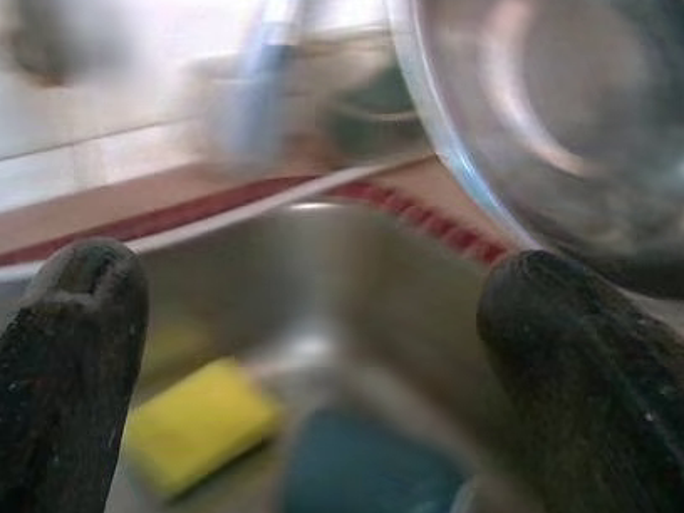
Q: A hand reaching in from which edge of the photo is less likely to knock the yellow sponge at (203,421), right or left?
(a) left (b) right
A: b
Q: If the photo were rotated 90 degrees clockwise, would the yellow sponge at (203,421) appear below or above the teal cup at (371,500)?
(a) above (b) below
A: a
